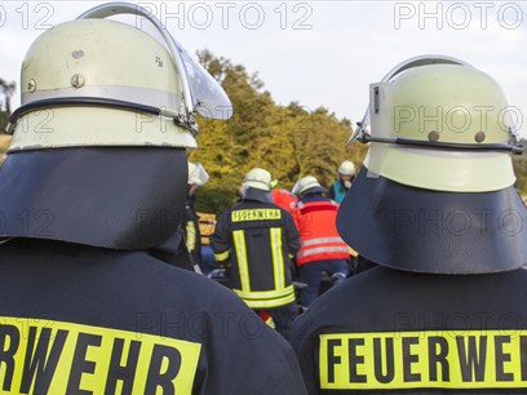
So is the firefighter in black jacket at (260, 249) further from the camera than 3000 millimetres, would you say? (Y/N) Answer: Y
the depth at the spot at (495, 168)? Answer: 191.5 centimetres
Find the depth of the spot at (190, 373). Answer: 150.9 centimetres
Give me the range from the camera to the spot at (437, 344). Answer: 182.4 centimetres
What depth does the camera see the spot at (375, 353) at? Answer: 182.7 centimetres
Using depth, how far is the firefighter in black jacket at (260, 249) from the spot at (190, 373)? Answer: 286.8 centimetres
